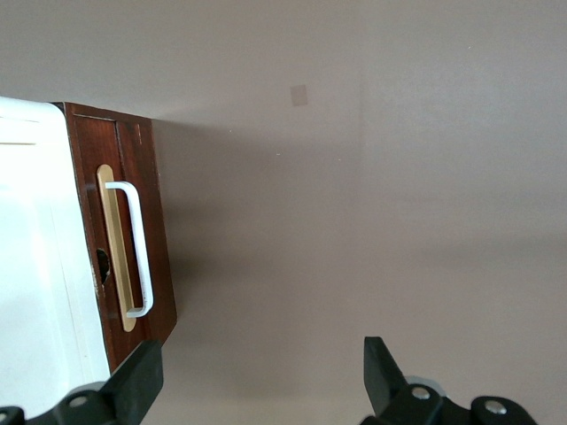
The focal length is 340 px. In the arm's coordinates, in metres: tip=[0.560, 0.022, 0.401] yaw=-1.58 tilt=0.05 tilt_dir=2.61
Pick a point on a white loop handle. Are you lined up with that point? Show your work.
White loop handle: at (125, 186)
Going straight down, the gripper lands at: (282, 199)
Offset right in the image ~ -0.176 m
Offset up in the image ~ 0.040 m
Image right, in the arm's axes = (cos(yaw), sin(yaw)) = (cos(-1.58), sin(-1.58)) = (-0.009, -1.000)
Image up, in the arm's axes = (-sin(yaw), cos(yaw)) = (1.000, -0.009)
Move = offset right * image right + offset up * image up = -0.176 * (-0.009, -1.000) + 0.040 * (1.000, -0.009) = (0.042, 0.176) m
Target = tip + move = (0.560, 0.022) + (0.042, 0.176) = (0.602, 0.198) m
Distance to move = sqrt(0.042**2 + 0.176**2) = 0.181 m
Lined up (within 0.02 m)? 0.181 >= 0.02, so no
